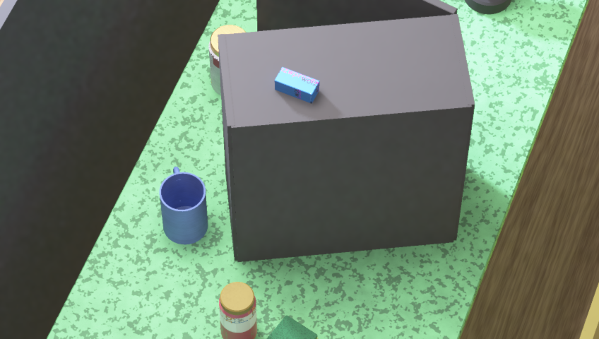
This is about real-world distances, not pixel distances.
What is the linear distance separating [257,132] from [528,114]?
0.71 m

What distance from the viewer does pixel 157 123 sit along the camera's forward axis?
3588mm

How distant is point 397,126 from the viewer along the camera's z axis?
3.12m

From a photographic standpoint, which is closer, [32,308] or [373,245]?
[373,245]

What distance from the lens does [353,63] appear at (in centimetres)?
314.0

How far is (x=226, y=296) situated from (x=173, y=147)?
416 mm

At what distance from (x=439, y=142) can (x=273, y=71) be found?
0.967ft

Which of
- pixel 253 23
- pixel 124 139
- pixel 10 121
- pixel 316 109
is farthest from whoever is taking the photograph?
pixel 124 139

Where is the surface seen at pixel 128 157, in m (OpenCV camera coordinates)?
(-0.355, -0.026, 4.051)

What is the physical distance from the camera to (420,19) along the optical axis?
318.8cm

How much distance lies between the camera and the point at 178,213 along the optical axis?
3361 millimetres

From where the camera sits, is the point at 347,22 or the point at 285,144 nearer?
the point at 285,144

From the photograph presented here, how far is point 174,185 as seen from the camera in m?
3.42

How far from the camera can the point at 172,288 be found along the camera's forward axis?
133.88 inches

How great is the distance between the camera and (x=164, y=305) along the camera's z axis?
3.38m

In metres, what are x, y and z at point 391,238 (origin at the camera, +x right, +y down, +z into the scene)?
(0.162, 0.121, 3.417)

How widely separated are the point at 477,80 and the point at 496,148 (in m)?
0.15
